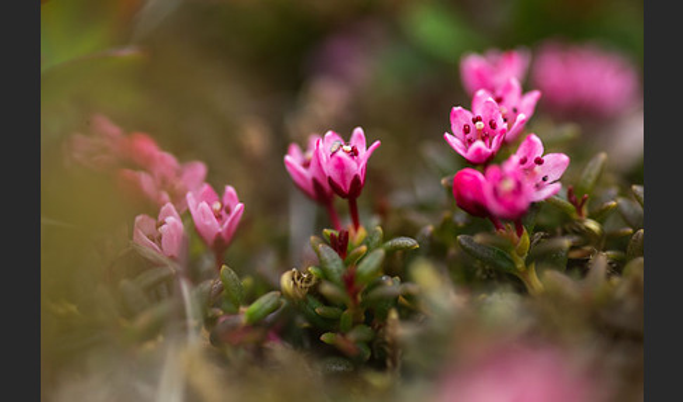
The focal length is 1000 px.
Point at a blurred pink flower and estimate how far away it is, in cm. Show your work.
Position in the image: (583, 80)
Edges: (531, 66), (637, 93)
Size in pixels = √((637 - 531)² + (93 - 66)²) = 109 px
Physical size ≈ 1.1 cm
Depth = focal length × physical size / size in pixels = 1000 × 1.1 / 109 = 10.1 cm
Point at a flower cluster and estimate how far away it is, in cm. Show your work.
Position in the image: (495, 134)
Edges: (491, 51), (519, 228)
Size in pixels = √((519 - 491)² + (228 - 51)²) = 179 px
Physical size ≈ 1.2 cm
Depth = focal length × physical size / size in pixels = 1000 × 1.2 / 179 = 6.7 cm
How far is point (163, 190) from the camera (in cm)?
7.7
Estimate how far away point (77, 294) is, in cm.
7.1
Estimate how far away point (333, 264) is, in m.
0.068
